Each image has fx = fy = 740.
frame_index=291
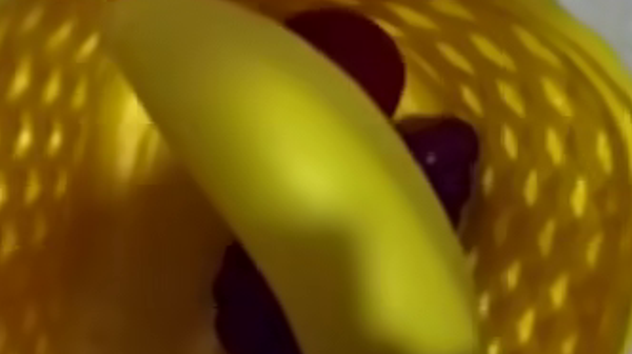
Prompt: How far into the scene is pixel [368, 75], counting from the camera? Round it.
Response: Approx. 22 cm

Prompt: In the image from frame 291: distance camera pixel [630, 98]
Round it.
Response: Approx. 18 cm

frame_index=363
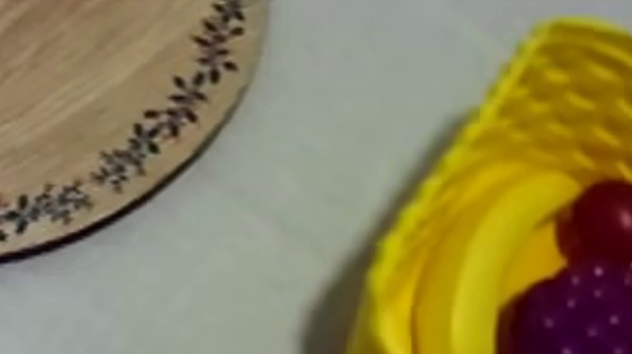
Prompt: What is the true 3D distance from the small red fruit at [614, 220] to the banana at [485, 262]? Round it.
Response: Approx. 7 cm

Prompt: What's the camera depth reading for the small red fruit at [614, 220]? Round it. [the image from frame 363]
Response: Approx. 34 cm

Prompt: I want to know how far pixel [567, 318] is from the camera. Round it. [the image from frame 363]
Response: Approx. 31 cm

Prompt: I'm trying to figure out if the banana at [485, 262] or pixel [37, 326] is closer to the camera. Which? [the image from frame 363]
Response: Pixel [37, 326]

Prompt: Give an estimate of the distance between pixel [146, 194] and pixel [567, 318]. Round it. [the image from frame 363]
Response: Approx. 19 cm

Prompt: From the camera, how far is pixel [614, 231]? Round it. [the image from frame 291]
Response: Approx. 20 cm

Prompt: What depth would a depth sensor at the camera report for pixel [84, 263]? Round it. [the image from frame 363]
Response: Approx. 31 cm

